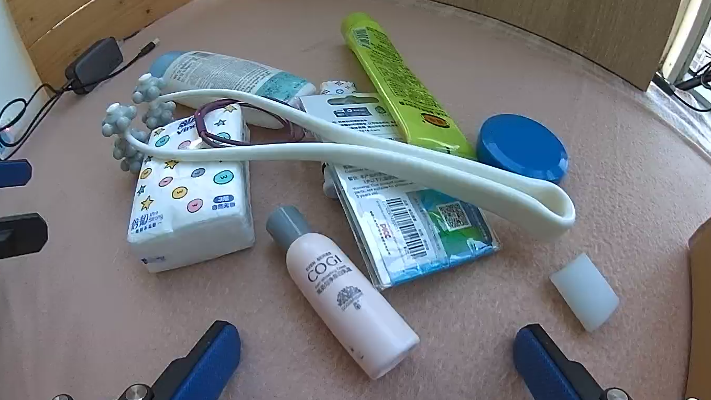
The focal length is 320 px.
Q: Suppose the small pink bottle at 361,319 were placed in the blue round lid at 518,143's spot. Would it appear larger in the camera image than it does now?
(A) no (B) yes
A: A
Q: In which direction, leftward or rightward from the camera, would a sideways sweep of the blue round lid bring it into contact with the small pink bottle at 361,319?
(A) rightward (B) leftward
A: B
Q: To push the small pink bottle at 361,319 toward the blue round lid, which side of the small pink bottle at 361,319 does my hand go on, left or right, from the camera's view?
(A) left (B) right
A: A
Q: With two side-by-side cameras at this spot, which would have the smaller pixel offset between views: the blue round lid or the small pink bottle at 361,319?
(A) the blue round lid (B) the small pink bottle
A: A
